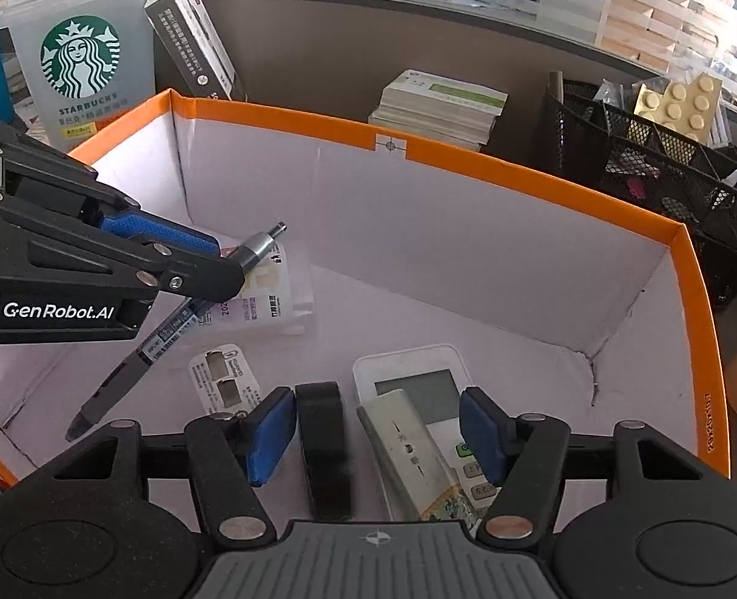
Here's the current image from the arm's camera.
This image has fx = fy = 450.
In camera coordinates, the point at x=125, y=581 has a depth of 4.0 centimeters.
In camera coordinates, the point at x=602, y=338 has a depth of 22.6 centimeters.
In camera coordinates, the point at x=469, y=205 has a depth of 20.3 centimeters.
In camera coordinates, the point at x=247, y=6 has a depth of 36.2 centimeters.
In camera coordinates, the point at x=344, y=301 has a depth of 25.8 centimeters.
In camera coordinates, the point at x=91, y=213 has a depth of 14.7 centimeters.
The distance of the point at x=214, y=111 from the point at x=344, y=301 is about 12.8 centimeters.
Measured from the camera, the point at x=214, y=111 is 21.7 centimeters away.
